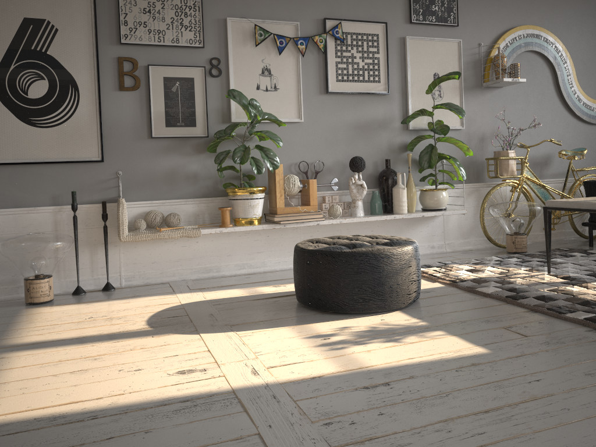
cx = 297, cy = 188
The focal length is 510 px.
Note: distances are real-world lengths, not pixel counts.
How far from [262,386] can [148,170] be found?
2295 millimetres

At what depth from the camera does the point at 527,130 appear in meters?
4.93

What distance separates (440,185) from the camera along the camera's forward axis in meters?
4.57

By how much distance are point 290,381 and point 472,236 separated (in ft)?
10.9

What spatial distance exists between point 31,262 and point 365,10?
3.15 metres

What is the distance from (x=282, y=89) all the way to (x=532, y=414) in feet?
9.90

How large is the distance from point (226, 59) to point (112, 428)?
291 cm

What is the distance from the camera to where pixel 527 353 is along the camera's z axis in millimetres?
2030

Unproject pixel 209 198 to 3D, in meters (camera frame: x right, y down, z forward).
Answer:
(-0.66, 0.07, 3.86)

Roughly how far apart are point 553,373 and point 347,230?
2.53 meters

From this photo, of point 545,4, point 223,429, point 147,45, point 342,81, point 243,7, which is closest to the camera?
point 223,429

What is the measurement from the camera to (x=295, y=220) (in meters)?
3.78

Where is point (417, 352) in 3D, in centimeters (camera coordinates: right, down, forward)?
(49, 67, 209)

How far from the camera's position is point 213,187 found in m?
3.89

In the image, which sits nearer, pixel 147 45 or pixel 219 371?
pixel 219 371

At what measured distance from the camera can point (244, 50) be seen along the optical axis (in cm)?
394

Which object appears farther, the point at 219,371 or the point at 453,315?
the point at 453,315

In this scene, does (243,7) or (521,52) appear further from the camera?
(521,52)

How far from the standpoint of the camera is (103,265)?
3.63 m

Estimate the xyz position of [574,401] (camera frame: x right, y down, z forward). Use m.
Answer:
(0.86, 0.67, 1.60)

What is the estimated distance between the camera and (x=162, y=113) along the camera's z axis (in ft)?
12.3

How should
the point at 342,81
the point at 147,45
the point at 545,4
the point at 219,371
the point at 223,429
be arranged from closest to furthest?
the point at 223,429 → the point at 219,371 → the point at 147,45 → the point at 342,81 → the point at 545,4

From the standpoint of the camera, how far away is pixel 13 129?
134 inches
